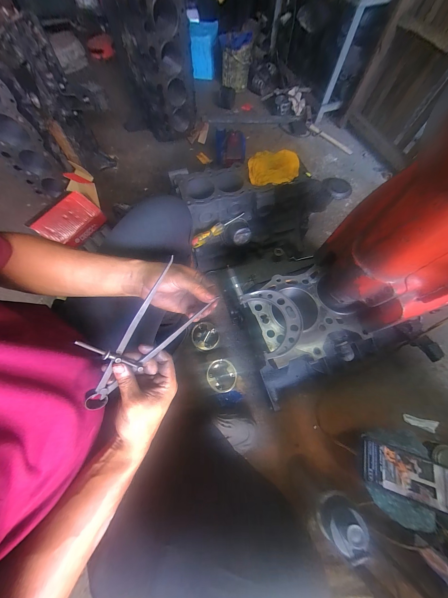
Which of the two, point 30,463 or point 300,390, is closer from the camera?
point 30,463

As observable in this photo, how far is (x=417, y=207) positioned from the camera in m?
0.217

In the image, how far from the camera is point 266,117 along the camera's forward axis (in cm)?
114.1

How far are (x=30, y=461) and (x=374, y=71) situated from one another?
1610 millimetres

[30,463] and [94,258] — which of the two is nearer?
[30,463]

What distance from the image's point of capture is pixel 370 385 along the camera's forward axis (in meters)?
0.649

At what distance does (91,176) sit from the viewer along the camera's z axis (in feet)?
2.383

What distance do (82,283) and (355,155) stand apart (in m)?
1.323

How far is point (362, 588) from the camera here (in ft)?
1.301

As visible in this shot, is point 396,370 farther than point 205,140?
No

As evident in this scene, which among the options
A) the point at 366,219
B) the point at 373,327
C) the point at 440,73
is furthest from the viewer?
the point at 440,73

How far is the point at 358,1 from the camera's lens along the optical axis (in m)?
0.725

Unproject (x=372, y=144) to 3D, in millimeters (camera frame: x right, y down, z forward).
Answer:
(720, -754, 1010)

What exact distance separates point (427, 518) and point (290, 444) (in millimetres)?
281

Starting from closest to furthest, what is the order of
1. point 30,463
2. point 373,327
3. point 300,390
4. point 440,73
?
1. point 30,463
2. point 373,327
3. point 300,390
4. point 440,73

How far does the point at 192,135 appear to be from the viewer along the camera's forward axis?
1057 mm

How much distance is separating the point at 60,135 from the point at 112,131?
1.345 ft

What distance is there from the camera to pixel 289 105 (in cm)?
109.9

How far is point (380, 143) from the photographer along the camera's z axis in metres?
1.000

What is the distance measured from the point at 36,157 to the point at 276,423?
4.155 ft

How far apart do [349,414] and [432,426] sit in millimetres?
224

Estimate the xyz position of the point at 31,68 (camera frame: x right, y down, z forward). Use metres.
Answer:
(-0.666, -0.798, 0.679)

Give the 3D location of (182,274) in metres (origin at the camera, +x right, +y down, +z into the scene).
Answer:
(-0.060, -0.036, 0.291)
